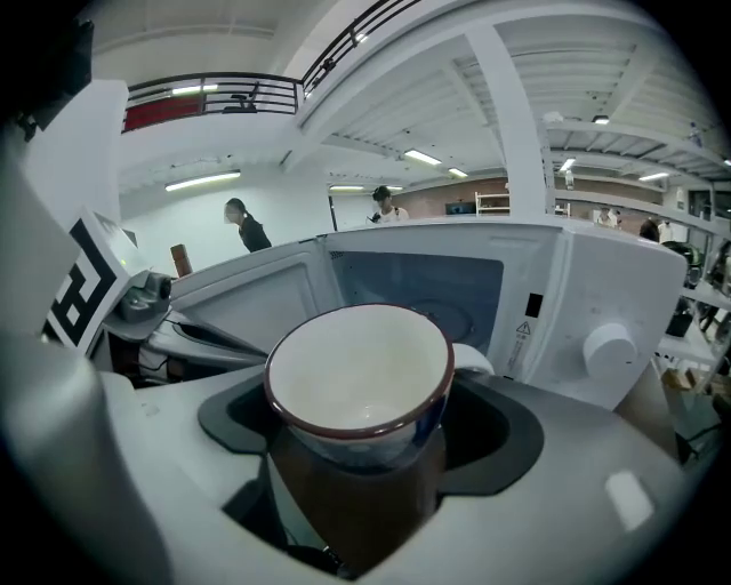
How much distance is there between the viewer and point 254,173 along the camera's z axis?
2.55 meters

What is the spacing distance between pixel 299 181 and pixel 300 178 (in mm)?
66

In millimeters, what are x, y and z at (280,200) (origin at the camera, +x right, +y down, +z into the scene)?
(-1687, -1766, 3018)

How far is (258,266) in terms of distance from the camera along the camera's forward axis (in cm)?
23.1

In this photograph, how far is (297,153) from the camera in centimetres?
230.0

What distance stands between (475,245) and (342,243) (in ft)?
0.64

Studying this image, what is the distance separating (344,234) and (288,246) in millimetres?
93

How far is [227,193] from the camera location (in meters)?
2.34

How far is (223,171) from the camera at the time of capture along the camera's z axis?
6.018 ft

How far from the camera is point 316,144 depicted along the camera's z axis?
2023mm

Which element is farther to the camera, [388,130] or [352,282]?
[388,130]

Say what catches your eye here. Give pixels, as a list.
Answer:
- open microwave (571, 307)

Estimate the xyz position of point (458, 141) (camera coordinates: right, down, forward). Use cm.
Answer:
(186.6, -296.0, 256.4)

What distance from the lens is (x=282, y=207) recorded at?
3.08 metres

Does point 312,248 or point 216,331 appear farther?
point 312,248

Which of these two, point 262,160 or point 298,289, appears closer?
point 298,289

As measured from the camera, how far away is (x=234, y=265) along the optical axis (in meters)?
0.21

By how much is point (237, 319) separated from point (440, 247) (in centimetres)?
29.0
